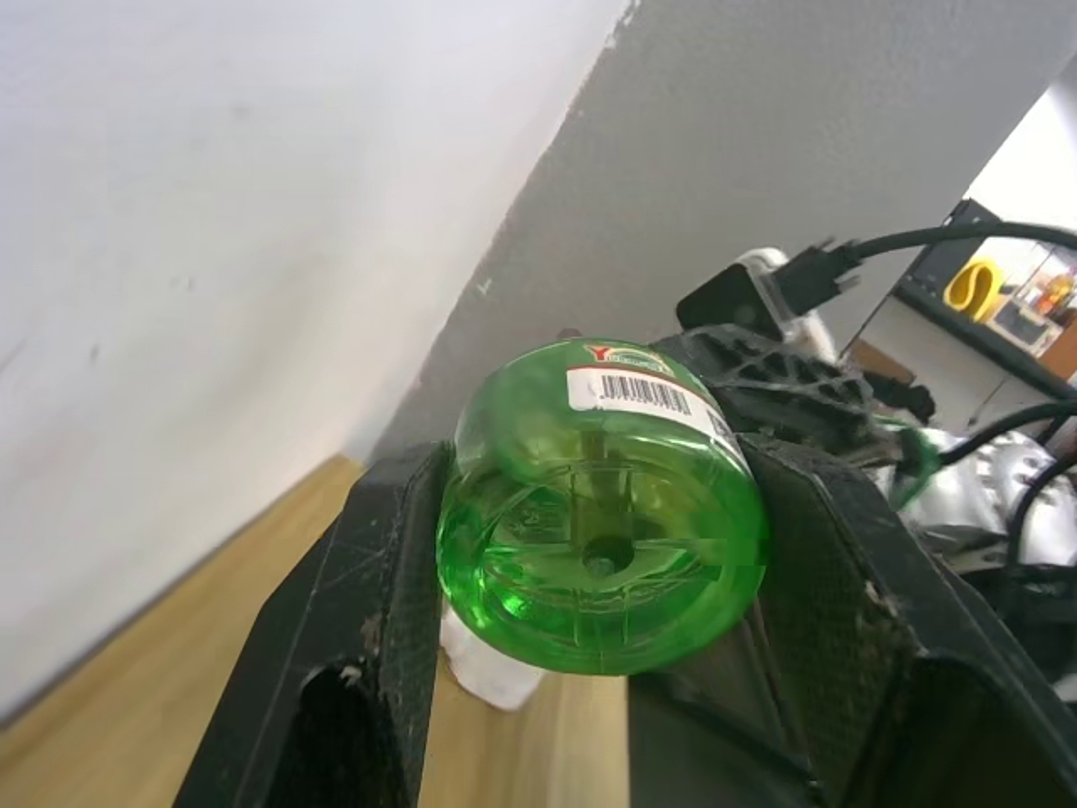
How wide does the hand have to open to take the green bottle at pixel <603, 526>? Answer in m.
approx. 0.041 metres
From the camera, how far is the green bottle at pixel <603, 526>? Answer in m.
approx. 0.086 metres
